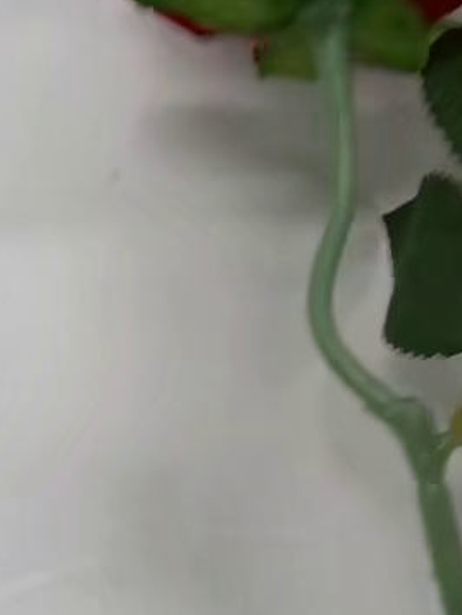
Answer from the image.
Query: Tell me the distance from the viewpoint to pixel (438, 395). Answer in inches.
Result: The camera sees pixel (438, 395) at a depth of 6.1 inches.
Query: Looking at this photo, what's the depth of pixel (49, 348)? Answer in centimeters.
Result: The camera sees pixel (49, 348) at a depth of 15.9 centimeters.
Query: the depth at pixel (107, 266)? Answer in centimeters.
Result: Seen from the camera, pixel (107, 266) lies at a depth of 16.4 centimeters.
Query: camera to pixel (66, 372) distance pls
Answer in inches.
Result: Pixel (66, 372) sits 6.2 inches from the camera.
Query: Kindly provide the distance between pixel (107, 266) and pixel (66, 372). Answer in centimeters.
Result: As the crow flies, pixel (107, 266) to pixel (66, 372) is 2.7 centimeters.
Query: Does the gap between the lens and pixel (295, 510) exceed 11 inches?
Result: No
